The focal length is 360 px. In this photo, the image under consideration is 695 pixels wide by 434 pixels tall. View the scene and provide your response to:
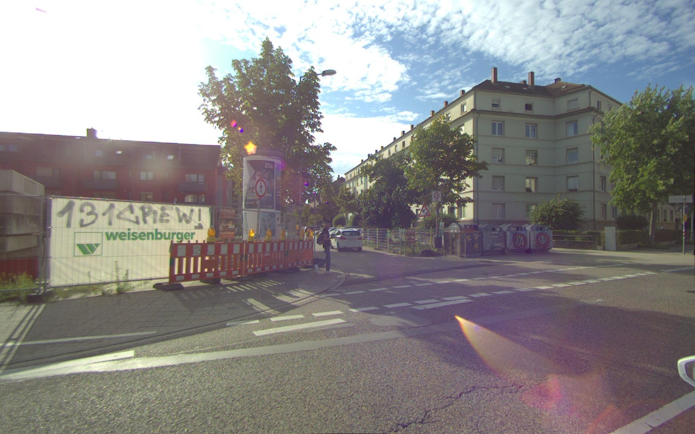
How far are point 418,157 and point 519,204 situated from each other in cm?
2517

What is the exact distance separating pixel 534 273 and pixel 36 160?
57.0 meters

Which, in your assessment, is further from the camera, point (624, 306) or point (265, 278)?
point (265, 278)

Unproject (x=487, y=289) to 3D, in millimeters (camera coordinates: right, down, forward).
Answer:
(3086, 1506, 8023)

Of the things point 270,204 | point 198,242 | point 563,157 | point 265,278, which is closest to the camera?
point 198,242

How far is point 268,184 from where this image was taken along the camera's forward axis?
12665mm

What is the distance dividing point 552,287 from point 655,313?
228 centimetres

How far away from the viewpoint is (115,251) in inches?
315

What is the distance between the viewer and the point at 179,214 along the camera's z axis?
9.00 metres

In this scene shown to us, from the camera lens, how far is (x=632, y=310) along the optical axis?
6.16 meters

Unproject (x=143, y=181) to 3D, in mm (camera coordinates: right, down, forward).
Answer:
(-27822, -4991, 47971)

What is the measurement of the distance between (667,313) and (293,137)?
38.7ft

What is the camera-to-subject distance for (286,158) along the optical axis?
1500 cm

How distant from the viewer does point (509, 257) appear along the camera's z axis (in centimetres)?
1692

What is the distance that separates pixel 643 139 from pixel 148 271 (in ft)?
99.8

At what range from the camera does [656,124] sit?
79.2 ft

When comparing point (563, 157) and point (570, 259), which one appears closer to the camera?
point (570, 259)

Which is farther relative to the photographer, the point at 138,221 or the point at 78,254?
the point at 138,221

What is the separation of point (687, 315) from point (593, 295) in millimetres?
1506

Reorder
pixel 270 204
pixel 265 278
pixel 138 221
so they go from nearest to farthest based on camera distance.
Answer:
1. pixel 138 221
2. pixel 265 278
3. pixel 270 204

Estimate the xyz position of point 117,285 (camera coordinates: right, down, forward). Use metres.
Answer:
(-5.21, 1.43, 7.99)

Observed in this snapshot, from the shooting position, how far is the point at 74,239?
7.47m

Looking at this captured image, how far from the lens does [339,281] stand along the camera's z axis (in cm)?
966
